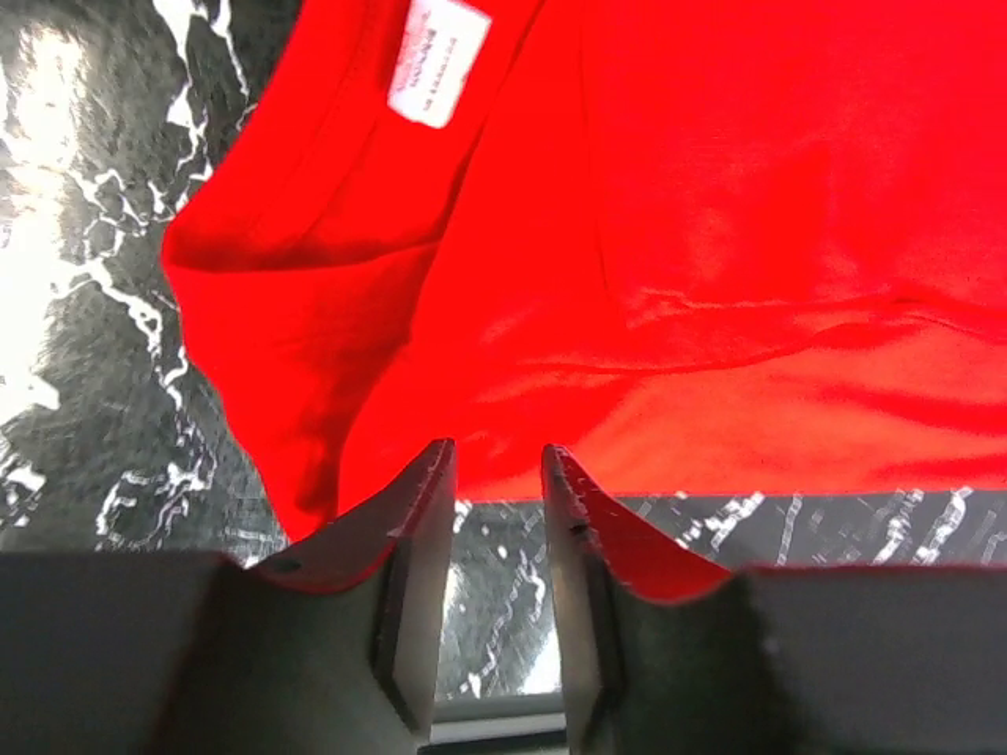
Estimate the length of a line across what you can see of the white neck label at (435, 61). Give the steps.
Physical size ≈ 1.6 cm
Edge pixels: (401, 50), (468, 72)
Size in pixels = √((468 − 401)² + (72 − 50)²) = 71 px
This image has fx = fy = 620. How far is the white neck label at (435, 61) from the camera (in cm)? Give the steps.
Distance from the camera = focal length × physical size ÷ size in pixels = 620 × 1.6 ÷ 71 = 14.0 cm
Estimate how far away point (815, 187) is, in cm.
21.5
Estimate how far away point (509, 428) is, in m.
0.207
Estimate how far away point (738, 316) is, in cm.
22.7
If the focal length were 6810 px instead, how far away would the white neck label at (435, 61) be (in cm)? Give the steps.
Distance from the camera = focal length × physical size ÷ size in pixels = 6810 × 1.6 ÷ 71 = 153.5 cm
